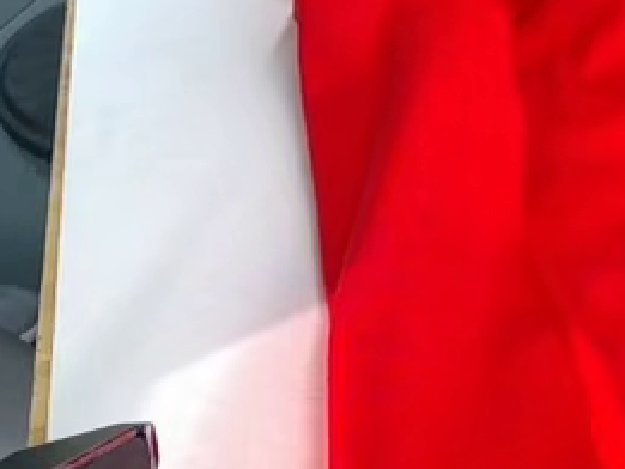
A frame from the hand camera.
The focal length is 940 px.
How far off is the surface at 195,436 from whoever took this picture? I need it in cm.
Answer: approximately 19.6 cm
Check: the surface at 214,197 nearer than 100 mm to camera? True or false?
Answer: false
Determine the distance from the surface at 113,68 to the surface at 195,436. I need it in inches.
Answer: approximately 4.9 in
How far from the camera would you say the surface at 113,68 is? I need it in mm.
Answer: approximately 279 mm
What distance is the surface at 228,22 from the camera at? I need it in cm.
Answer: approximately 28.5 cm
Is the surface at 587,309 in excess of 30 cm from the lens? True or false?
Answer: false
